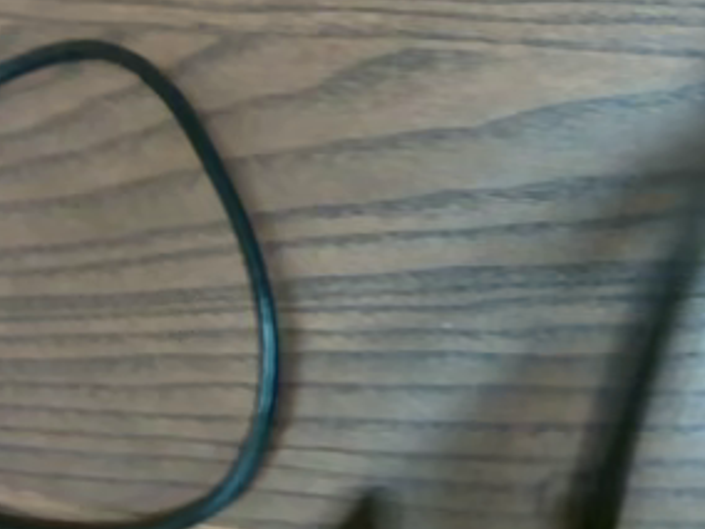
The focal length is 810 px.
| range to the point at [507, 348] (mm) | 178 |
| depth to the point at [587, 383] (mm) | 171 |
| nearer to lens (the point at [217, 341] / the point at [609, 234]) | point at [609, 234] |
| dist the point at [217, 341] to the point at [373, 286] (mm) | 41 |
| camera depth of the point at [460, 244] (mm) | 184 |
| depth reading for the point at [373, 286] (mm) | 190 |
